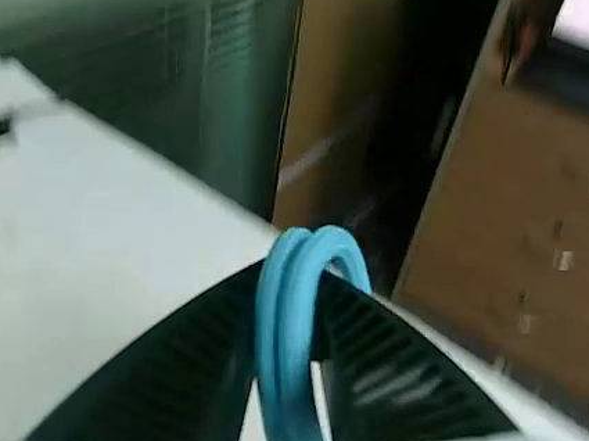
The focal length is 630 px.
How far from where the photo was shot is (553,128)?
1.233 m

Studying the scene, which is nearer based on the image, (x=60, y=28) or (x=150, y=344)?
(x=150, y=344)

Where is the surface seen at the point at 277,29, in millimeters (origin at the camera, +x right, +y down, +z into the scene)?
(-31, -349, 1126)

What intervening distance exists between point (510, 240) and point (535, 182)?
159 mm

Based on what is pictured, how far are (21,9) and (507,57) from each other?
892 millimetres

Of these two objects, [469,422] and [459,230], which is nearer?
[469,422]

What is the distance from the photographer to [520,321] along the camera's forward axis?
1495mm

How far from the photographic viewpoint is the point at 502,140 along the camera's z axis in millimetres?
1301

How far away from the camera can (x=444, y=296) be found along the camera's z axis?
1581mm

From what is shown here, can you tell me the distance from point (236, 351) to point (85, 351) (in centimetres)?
40.8

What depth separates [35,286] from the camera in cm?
52.4

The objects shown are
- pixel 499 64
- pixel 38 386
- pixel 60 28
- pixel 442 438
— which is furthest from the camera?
pixel 499 64

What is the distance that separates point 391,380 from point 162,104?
37.58 inches

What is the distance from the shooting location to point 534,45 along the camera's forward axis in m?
1.191

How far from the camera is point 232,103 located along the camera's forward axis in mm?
1137

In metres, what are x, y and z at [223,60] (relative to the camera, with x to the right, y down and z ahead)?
(-0.121, -0.275, 1.061)

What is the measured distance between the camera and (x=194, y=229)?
1.966ft
